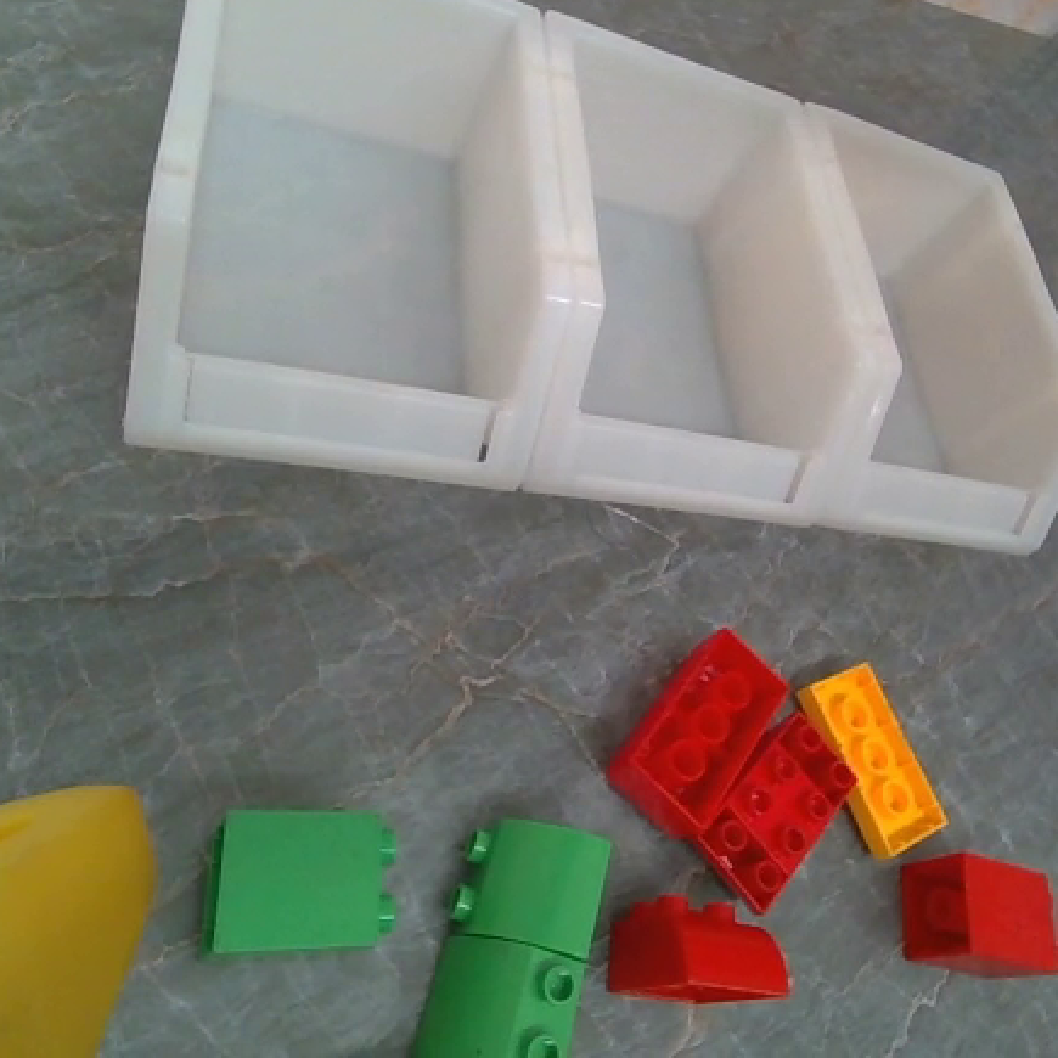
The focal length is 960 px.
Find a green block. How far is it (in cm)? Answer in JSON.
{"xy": [295, 874], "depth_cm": 23.0}
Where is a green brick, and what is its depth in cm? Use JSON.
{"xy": [504, 998], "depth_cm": 24.3}
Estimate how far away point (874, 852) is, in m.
0.336
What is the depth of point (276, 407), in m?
0.279
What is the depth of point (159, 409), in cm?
26.7
